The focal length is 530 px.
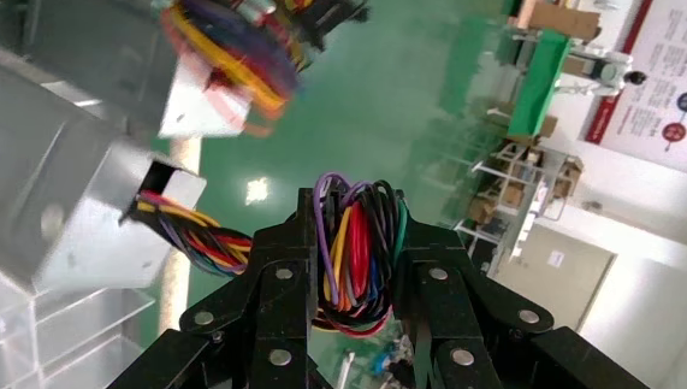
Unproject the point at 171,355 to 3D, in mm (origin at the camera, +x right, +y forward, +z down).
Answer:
(-30, 88, 28)

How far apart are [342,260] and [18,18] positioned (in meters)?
0.328

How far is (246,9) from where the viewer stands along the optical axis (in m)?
0.267

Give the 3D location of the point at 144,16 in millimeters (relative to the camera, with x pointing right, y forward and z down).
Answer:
(-114, 296, -102)

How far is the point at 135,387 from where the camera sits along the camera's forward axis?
0.265 feet

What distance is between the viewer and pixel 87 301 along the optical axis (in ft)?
1.678

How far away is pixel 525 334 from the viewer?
0.097 meters

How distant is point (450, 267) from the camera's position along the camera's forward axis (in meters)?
0.115

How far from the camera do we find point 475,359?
88mm

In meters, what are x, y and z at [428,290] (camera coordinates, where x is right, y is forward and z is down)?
(0.017, 0.106, 0.019)

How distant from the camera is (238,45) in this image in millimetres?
270

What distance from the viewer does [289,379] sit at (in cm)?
8.2

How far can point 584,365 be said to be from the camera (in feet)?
0.290
